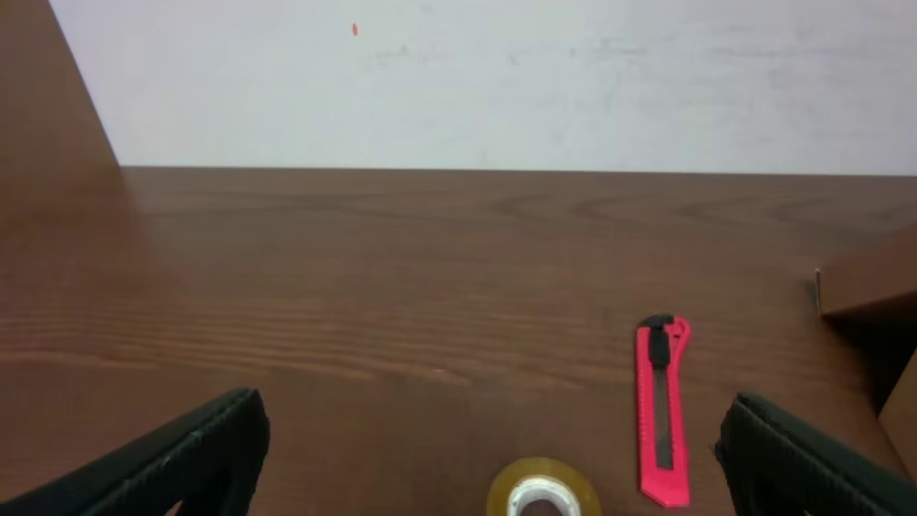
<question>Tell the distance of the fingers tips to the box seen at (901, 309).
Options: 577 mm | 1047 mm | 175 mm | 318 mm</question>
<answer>318 mm</answer>
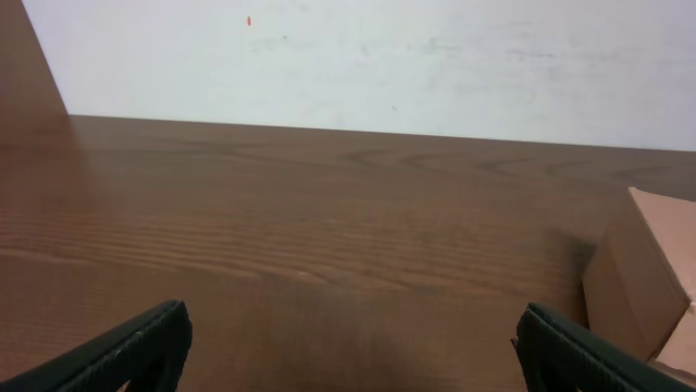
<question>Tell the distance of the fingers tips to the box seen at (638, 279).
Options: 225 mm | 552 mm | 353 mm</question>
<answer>225 mm</answer>
